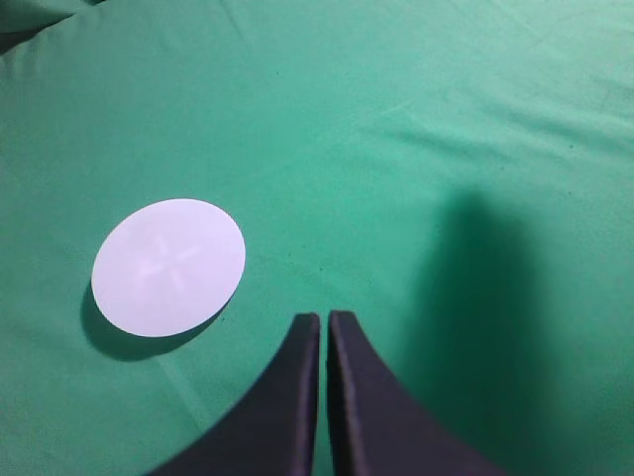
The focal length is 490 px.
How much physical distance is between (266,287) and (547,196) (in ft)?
0.70

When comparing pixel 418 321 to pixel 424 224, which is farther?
pixel 424 224

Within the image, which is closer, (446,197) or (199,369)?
(199,369)

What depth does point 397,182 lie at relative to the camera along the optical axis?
0.39 meters

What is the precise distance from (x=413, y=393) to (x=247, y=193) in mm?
206

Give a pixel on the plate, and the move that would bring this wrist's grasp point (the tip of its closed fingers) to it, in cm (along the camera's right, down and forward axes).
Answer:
(169, 266), offset (-11.7, 0.3, 26.1)

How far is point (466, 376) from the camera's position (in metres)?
0.30

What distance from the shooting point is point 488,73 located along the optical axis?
1.381ft

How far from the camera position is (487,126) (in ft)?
1.29

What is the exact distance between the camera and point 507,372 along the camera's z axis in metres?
0.30

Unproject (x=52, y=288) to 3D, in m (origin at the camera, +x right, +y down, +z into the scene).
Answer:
(-0.215, 0.054, 0.400)

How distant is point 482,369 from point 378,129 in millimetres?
210

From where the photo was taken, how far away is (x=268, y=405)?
78 millimetres

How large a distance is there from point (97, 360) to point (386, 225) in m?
0.23

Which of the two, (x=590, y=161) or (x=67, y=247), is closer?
(x=590, y=161)

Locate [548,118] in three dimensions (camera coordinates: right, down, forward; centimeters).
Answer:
(18.2, -8.1, 38.5)

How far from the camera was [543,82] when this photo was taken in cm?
40.4

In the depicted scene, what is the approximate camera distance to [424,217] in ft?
1.20
